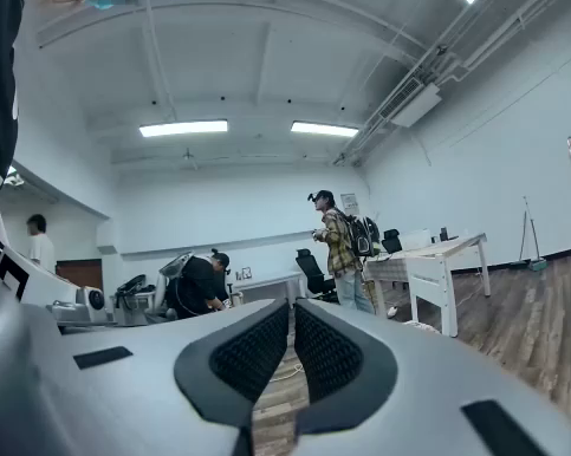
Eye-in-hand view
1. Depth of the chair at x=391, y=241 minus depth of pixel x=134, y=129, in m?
1.11
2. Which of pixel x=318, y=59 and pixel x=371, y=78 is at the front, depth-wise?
pixel x=318, y=59
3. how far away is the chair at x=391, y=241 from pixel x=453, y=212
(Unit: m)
1.32
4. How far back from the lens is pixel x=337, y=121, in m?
3.11
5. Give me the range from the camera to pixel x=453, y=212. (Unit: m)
2.38
